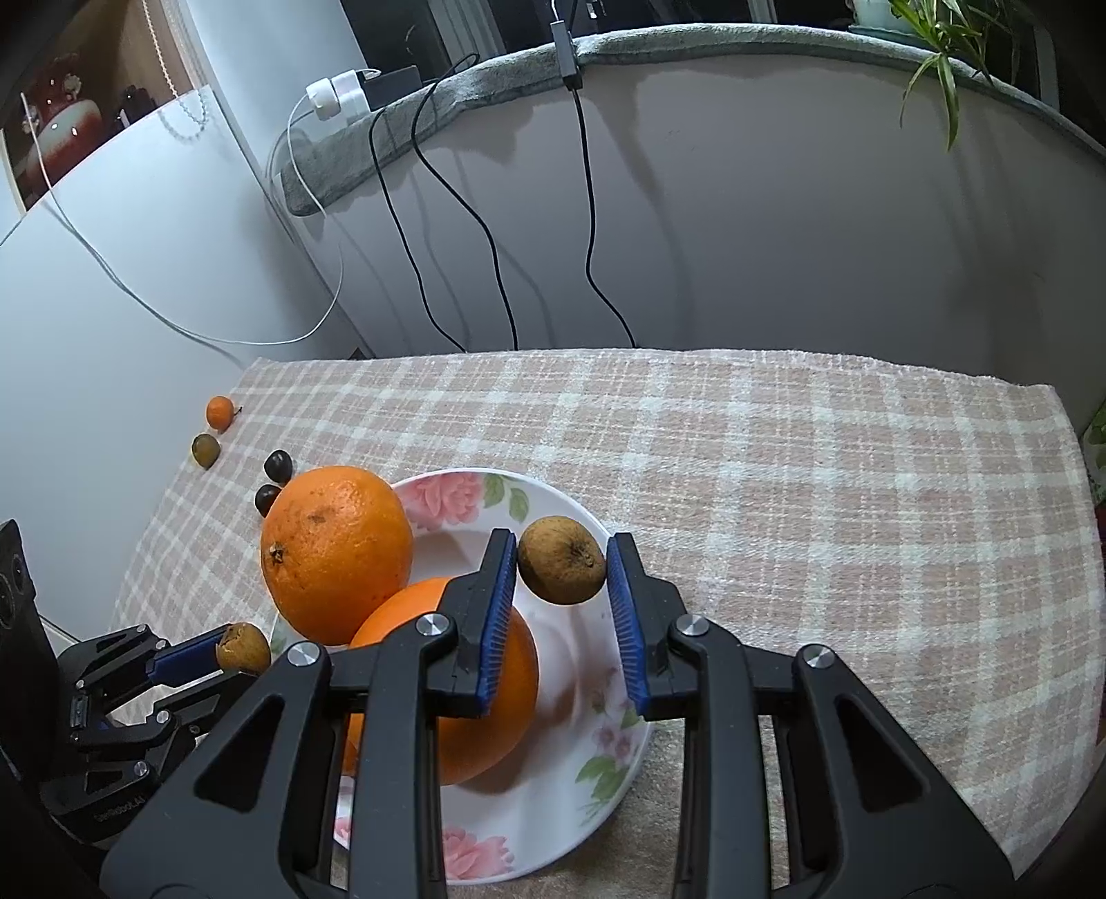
(1) With an aperture of 0.39 inches, is the gripper wide enough for the green-brown fruit seen at (562,566)?
Solution: no
(2) Should the green-brown fruit seen at (562,566) go down or up in the frame in order to reach the plate seen at (589,728)?
Solution: down
